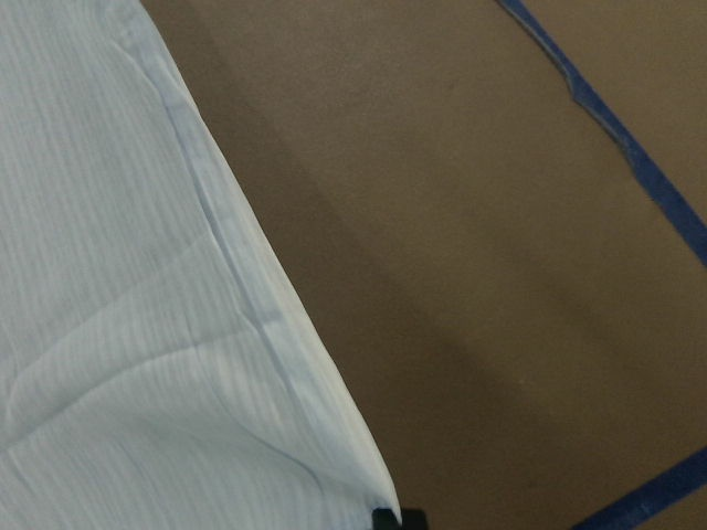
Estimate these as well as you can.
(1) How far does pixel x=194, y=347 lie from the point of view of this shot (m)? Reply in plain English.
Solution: The camera sees pixel x=194, y=347 at a depth of 0.206 metres.
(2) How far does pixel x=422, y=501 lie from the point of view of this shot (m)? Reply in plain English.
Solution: The camera sees pixel x=422, y=501 at a depth of 0.191 metres.
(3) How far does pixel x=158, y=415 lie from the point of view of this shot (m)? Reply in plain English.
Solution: The camera sees pixel x=158, y=415 at a depth of 0.202 metres.
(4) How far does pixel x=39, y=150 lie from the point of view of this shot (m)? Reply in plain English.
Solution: The camera sees pixel x=39, y=150 at a depth of 0.244 metres.
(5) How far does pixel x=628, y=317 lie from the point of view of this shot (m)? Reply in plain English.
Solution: The camera sees pixel x=628, y=317 at a depth of 0.196 metres.
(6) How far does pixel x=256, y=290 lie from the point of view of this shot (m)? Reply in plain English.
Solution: The camera sees pixel x=256, y=290 at a depth of 0.207 metres.
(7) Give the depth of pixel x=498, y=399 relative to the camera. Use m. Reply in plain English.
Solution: Pixel x=498, y=399 is at a depth of 0.196 metres.
